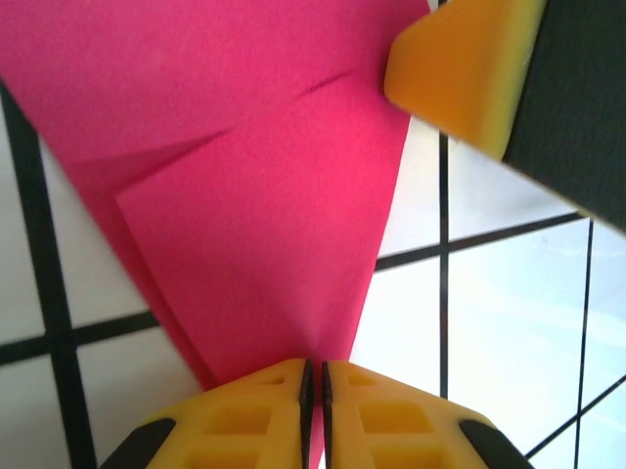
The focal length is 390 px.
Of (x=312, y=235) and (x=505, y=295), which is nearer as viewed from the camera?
(x=312, y=235)

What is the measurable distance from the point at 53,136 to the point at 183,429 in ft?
0.170

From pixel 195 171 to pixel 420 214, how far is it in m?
0.065

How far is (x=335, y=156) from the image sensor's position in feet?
0.303

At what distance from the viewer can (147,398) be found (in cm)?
7.6

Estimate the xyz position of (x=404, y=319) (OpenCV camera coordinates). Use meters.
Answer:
(0.027, 0.024, 0.113)

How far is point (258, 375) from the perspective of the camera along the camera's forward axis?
0.080m

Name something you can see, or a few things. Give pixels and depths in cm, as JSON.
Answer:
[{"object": "magenta paper", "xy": [245, 195], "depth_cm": 8.2}]

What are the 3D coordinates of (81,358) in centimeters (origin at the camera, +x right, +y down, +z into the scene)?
(-4.1, 2.2, 6.9)

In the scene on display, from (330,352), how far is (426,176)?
0.056 m

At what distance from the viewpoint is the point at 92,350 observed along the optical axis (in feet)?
0.229

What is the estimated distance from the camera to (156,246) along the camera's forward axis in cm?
7.3

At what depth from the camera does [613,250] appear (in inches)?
7.37

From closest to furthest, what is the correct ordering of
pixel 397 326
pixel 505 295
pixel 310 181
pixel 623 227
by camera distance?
pixel 623 227
pixel 310 181
pixel 397 326
pixel 505 295

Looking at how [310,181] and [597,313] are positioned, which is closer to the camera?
[310,181]

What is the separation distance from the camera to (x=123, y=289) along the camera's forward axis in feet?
0.234

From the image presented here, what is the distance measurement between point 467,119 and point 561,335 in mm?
142

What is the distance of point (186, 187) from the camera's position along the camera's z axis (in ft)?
0.246
